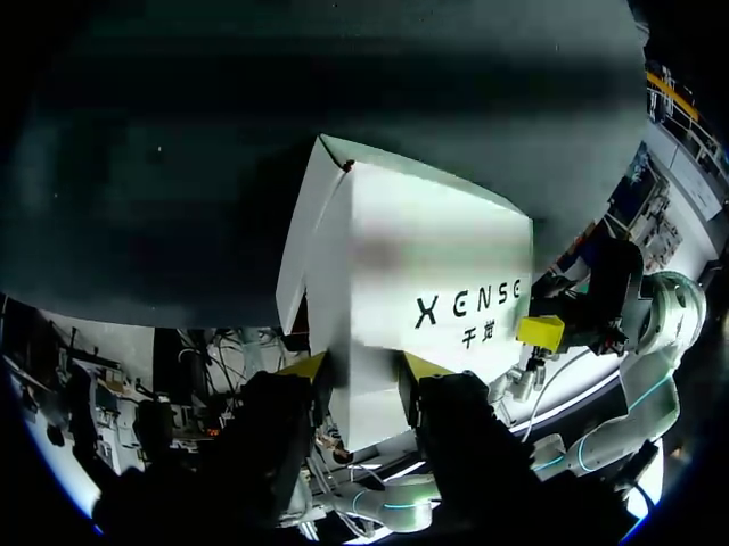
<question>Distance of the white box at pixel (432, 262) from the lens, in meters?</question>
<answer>0.136</answer>
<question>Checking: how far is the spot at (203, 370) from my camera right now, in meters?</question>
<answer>1.075</answer>
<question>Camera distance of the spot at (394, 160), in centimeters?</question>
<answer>12.5</answer>
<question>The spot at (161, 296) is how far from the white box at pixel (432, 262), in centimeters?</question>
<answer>21.2</answer>
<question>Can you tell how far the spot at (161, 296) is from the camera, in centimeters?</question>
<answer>14.6</answer>
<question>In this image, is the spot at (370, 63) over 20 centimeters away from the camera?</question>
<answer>nope</answer>
